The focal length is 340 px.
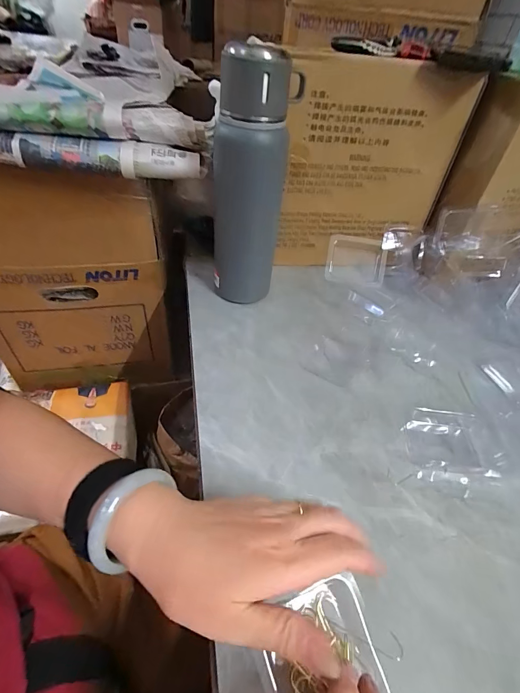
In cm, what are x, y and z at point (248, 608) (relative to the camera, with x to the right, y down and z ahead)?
(-0.6, 14.0, 18.0)

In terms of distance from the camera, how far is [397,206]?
0.519 metres

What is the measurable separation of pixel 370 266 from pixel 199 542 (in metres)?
0.510

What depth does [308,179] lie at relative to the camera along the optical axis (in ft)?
1.580

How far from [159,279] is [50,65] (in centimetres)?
52.6

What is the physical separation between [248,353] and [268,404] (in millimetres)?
77

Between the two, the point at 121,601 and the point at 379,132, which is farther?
the point at 379,132

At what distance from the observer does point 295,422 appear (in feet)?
1.167

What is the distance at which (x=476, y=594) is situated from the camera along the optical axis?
256 mm

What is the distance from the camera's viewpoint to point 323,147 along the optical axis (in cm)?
45.7

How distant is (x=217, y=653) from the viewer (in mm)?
220

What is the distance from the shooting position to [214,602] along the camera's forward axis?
7.01 inches

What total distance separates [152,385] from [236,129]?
1.929ft

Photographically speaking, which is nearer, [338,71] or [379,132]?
[338,71]

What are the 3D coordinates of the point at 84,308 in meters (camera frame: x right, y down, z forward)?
(-0.312, -0.069, 0.602)

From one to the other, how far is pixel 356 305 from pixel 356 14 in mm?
475

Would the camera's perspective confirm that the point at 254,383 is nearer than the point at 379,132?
Yes

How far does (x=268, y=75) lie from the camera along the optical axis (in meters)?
0.310

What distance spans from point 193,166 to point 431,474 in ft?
1.425

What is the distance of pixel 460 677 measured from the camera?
22.1 cm

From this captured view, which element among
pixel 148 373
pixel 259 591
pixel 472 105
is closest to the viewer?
pixel 259 591

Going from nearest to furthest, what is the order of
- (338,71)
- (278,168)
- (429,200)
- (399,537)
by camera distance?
(399,537)
(278,168)
(338,71)
(429,200)

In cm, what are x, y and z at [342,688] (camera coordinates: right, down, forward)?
(4.4, 18.0, 17.8)
